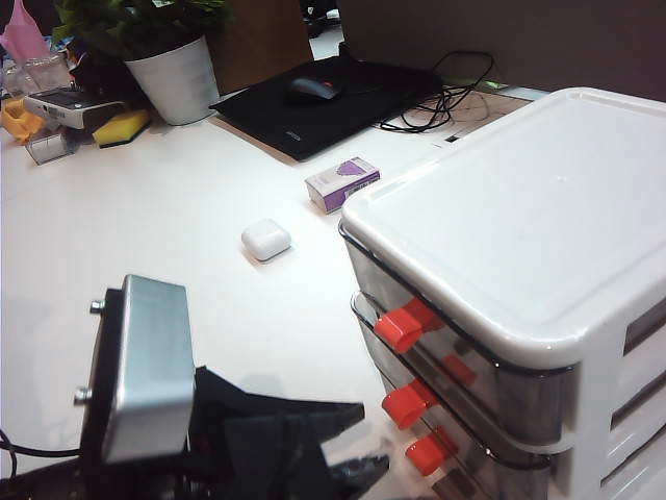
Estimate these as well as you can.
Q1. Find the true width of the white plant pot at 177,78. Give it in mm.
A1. That'd be about 135 mm.

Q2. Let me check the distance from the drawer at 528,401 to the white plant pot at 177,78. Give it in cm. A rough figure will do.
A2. About 90 cm apart.

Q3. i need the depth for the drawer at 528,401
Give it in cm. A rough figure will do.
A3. Looks like 16 cm.

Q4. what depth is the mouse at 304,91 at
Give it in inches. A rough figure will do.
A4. Roughly 31 in from the viewpoint.

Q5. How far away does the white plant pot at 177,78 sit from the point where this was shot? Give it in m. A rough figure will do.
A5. Estimated at 0.90 m.

